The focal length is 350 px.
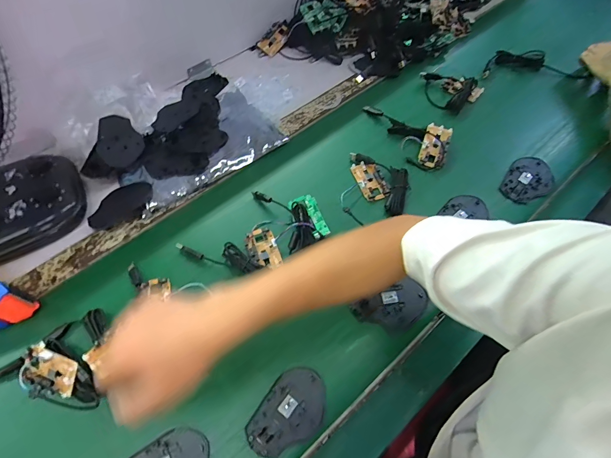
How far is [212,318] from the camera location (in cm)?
33.7

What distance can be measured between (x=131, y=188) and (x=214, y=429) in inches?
15.90

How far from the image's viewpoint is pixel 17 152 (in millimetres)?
642

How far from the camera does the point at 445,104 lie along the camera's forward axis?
0.715 m

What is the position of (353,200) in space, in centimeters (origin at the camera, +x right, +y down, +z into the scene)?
(8.3, -4.9, 59.7)

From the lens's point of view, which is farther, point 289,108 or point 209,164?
point 289,108

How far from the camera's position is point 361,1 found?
801mm

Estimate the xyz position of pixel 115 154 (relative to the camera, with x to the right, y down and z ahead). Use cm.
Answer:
(-33.4, -13.0, 61.0)

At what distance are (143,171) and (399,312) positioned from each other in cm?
49.3

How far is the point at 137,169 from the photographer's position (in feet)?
2.058

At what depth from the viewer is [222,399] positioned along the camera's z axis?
0.443 meters

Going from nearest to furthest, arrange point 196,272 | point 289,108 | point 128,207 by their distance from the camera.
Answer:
1. point 196,272
2. point 128,207
3. point 289,108

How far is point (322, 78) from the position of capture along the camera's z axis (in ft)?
2.572

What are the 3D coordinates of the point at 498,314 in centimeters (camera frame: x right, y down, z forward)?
(16.0, 7.1, 28.9)

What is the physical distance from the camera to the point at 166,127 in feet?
2.239

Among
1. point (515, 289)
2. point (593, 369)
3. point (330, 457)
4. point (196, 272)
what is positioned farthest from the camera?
point (196, 272)

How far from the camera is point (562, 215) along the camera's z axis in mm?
603

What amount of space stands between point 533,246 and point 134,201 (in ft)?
1.872

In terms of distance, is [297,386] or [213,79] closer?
[297,386]

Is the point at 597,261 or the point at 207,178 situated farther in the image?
the point at 207,178

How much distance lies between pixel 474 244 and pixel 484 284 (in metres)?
0.036

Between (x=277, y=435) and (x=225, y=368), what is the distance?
10.5 cm

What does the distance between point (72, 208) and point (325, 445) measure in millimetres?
528
